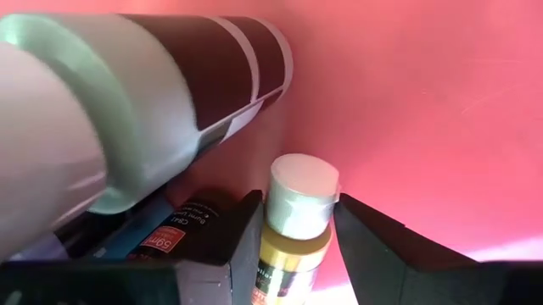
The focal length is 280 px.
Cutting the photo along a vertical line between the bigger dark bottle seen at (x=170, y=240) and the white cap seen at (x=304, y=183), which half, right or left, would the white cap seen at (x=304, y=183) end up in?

right

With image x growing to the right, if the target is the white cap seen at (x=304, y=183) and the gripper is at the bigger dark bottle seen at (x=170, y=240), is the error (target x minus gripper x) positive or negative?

positive

